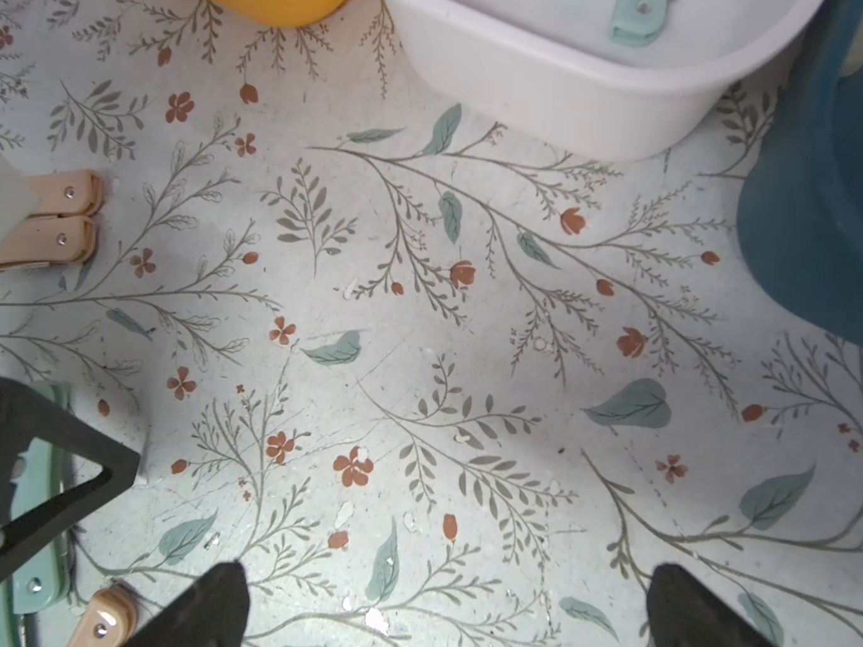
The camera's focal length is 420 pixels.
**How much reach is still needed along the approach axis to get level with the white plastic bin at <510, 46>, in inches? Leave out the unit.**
3.7

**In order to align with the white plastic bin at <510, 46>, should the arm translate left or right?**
right

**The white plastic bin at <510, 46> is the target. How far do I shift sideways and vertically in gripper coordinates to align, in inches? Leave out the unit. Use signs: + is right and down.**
[0.7, -4.2]

